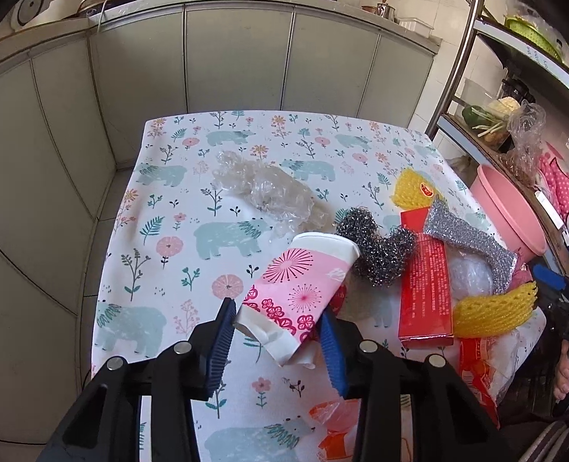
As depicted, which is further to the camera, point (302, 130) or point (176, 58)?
point (176, 58)

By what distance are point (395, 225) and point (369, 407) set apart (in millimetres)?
219

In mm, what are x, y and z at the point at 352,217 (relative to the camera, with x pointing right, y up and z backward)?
(49, 10, -165)

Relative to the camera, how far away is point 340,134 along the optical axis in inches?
13.40

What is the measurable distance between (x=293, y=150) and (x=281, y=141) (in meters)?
0.024

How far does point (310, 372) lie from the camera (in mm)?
132

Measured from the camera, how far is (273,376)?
12.8cm

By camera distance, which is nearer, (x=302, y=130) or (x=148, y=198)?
(x=148, y=198)

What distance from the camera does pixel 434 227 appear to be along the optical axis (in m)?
0.164

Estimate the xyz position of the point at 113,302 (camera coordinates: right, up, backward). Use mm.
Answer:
(-125, -51, -133)

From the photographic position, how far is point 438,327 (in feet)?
0.413

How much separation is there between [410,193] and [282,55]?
0.833 meters

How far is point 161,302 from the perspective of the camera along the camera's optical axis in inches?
5.78

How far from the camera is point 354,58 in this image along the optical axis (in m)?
0.798

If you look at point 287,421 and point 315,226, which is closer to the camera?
point 287,421

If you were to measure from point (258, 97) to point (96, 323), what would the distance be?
98.0cm

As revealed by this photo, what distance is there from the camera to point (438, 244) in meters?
0.171
